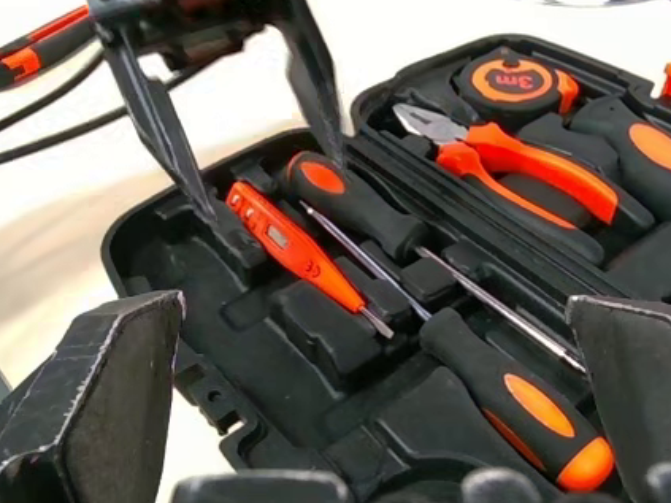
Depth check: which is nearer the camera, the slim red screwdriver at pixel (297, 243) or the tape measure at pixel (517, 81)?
slim red screwdriver
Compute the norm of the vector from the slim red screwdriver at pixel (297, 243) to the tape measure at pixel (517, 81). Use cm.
16.3
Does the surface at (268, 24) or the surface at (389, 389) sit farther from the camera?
surface at (268, 24)
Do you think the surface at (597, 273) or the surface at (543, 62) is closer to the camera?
surface at (597, 273)
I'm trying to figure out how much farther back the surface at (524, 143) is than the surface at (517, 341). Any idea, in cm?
7.4
